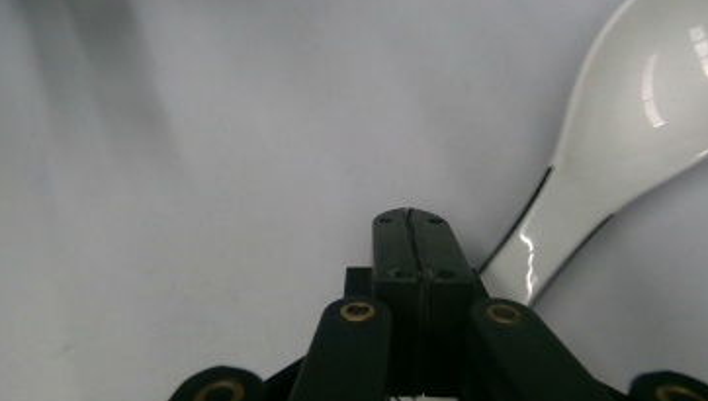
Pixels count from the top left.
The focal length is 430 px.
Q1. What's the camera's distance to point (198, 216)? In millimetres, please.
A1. 125

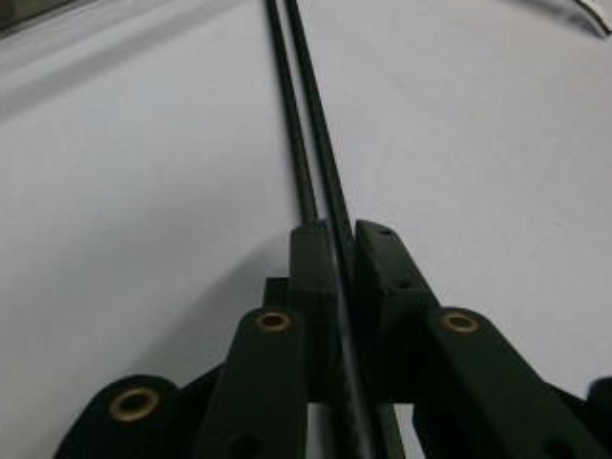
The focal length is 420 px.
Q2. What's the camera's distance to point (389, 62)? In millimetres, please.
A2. 171

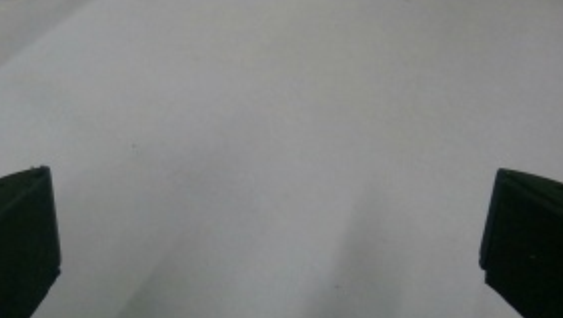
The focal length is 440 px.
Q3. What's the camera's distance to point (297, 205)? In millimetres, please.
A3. 148

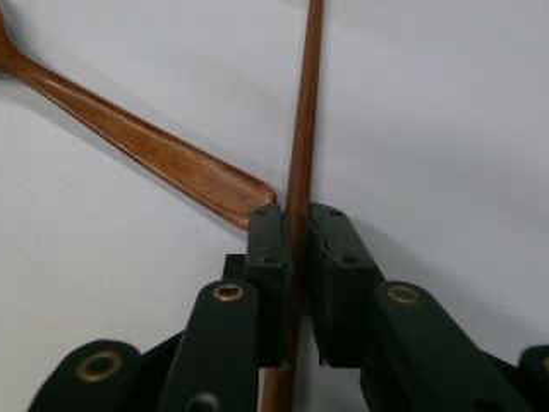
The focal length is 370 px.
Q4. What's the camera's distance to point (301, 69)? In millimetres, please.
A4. 136

